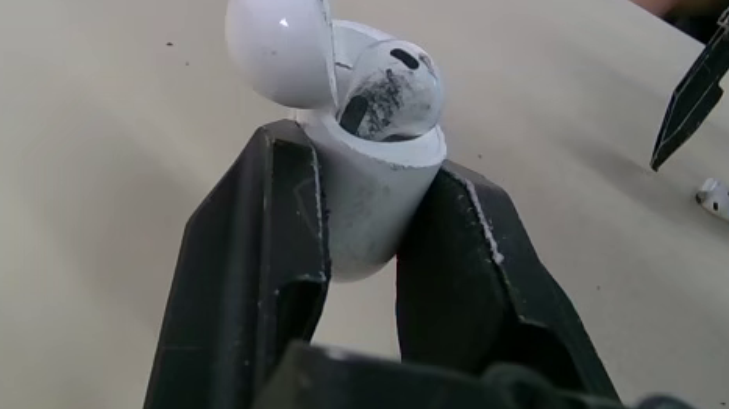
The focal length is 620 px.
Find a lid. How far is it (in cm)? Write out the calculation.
Pixel: (280, 35)
Edges: (226, 17), (327, 10)
Size in the image = √((327 - 226)² + (17 - 10)²) = 101 px
Actual size ≈ 1.2 cm
Distance = focal length · actual size / size in the image = 620 · 1.2 / 101 = 7.4 cm
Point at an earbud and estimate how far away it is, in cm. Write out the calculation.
Pixel: (394, 94)
Edges: (349, 81), (440, 104)
Size in the image = √((440 - 349)² + (104 - 81)²) = 94 px
Actual size ≈ 1.2 cm
Distance = focal length · actual size / size in the image = 620 · 1.2 / 94 = 7.9 cm
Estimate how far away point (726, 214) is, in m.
0.317
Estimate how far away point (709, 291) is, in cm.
25.8
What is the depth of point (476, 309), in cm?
6.8
